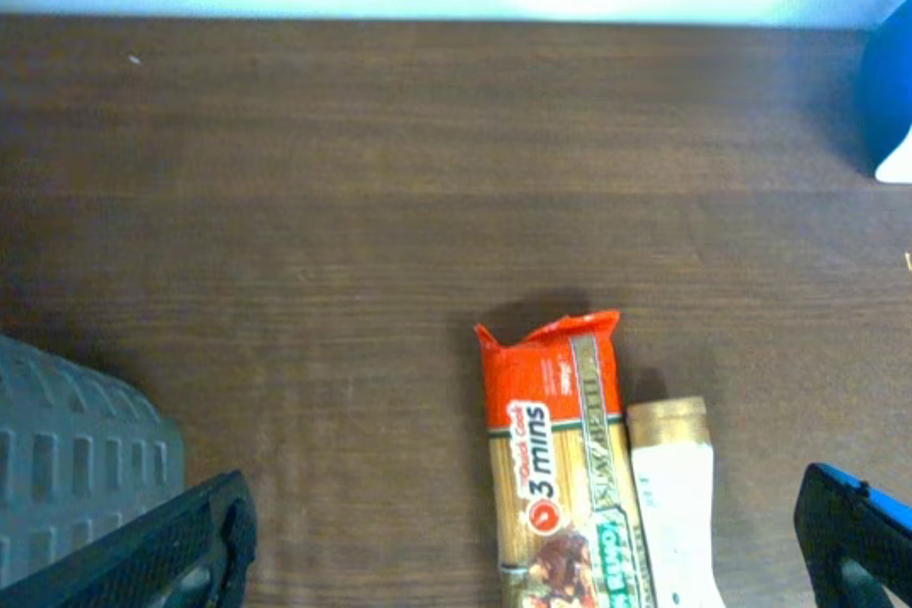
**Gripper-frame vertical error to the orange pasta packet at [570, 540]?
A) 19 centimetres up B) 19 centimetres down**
B

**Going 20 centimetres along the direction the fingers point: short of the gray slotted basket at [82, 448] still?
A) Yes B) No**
B

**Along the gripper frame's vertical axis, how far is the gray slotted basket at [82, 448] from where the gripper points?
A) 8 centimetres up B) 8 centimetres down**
B

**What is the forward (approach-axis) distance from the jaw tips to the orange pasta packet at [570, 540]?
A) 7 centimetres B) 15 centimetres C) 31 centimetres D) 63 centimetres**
B

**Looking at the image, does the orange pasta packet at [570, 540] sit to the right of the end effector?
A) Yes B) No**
A

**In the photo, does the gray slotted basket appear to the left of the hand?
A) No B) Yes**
B

